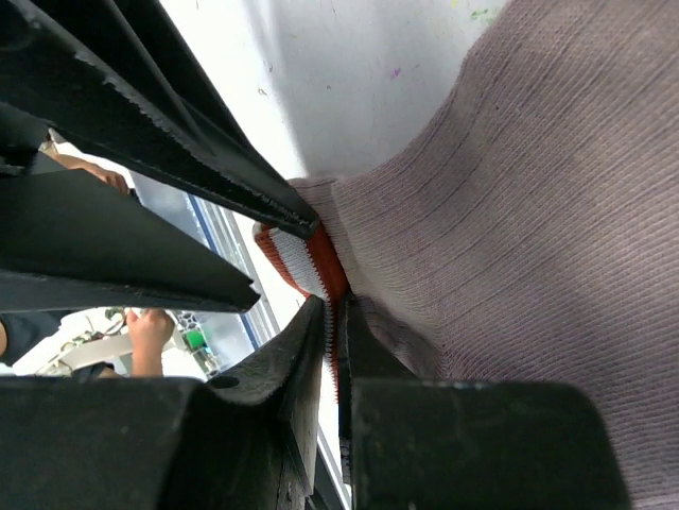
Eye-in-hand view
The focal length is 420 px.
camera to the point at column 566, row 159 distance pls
roughly 68mm
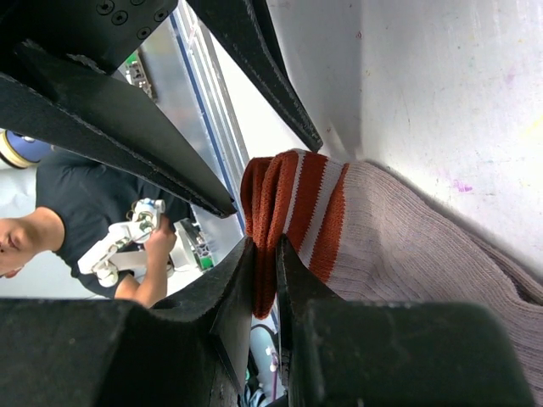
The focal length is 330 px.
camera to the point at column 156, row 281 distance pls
roughly 991mm
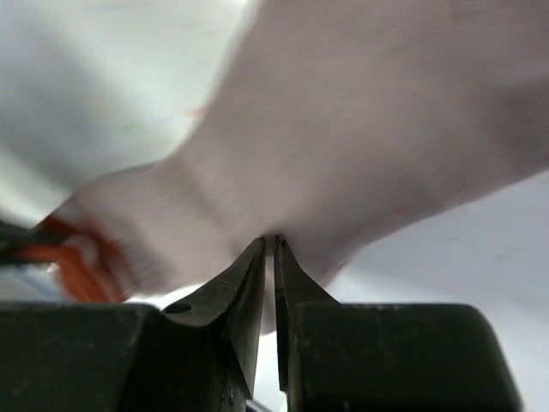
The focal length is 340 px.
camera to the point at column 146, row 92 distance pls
roughly 128mm
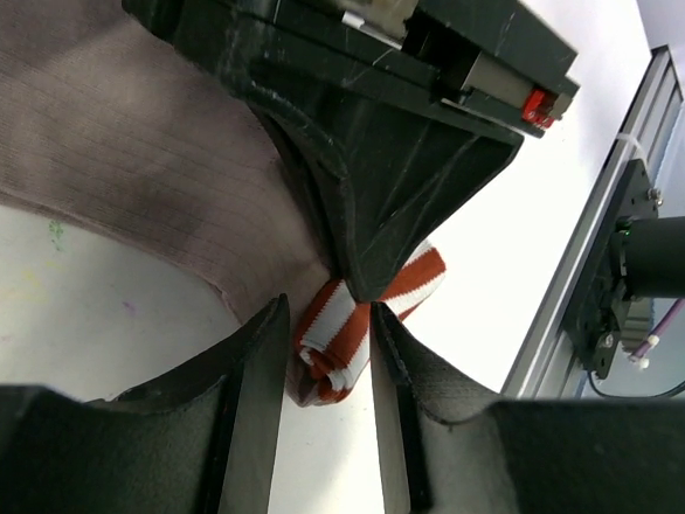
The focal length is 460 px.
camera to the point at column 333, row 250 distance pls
roughly 165mm
